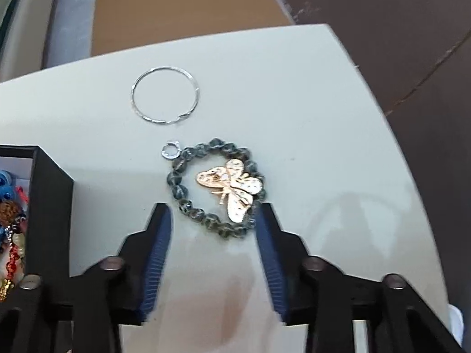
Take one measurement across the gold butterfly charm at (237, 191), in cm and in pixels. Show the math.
Real size ≈ 3.4 cm
Endpoints: (216, 167), (250, 206)
Size in the image = sqrt((250 - 216)^2 + (206 - 167)^2) = 52 px
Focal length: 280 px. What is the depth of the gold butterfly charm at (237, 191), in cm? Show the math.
Distance = focal length * real size / size in the image = 280 * 3.4 / 52 = 18.3 cm
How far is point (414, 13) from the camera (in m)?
0.426
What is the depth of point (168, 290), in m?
0.149
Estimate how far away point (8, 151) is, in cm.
11.7
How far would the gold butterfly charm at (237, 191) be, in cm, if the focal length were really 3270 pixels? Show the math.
Distance = focal length * real size / size in the image = 3270 * 3.4 / 52 = 213.8 cm
